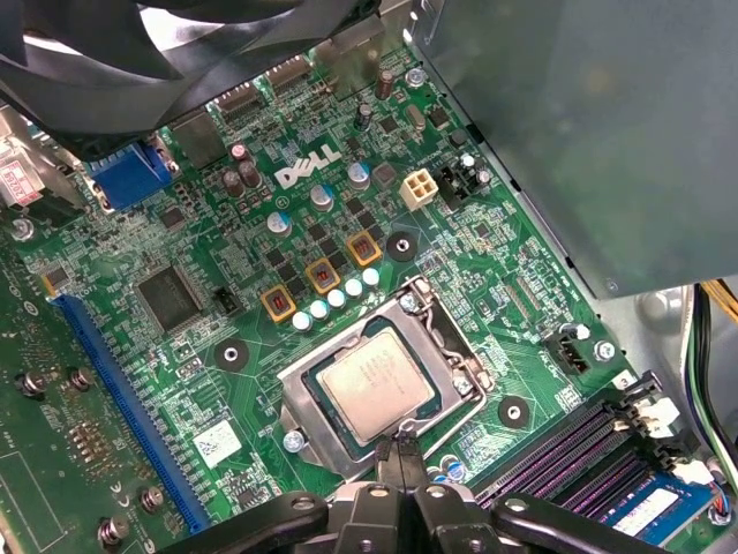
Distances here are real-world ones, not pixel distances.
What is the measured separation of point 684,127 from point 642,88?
0.015 metres

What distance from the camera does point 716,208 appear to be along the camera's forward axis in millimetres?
120

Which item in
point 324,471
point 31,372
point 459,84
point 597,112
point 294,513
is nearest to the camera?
point 294,513

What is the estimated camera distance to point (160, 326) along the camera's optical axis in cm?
16.6

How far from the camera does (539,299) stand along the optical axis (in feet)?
0.594

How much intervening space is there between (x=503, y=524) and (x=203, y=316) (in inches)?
4.76

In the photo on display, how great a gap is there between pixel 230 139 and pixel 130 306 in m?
0.074

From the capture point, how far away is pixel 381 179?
178 millimetres

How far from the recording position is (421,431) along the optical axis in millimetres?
165

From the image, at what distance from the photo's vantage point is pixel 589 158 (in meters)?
0.151

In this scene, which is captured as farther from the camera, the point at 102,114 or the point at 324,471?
the point at 324,471

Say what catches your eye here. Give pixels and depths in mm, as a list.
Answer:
- black fan (151, 47): 109 mm
- cpu (376, 390): 163 mm

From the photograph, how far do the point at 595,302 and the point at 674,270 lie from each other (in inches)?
1.93

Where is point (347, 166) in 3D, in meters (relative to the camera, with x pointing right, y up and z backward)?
(-0.009, 0.046, -0.182)

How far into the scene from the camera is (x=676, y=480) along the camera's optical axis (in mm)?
157

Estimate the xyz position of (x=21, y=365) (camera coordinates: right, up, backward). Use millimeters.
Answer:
(-89, -21, -116)

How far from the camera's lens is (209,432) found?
16.1cm

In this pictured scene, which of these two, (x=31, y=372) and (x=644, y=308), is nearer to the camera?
(x=31, y=372)
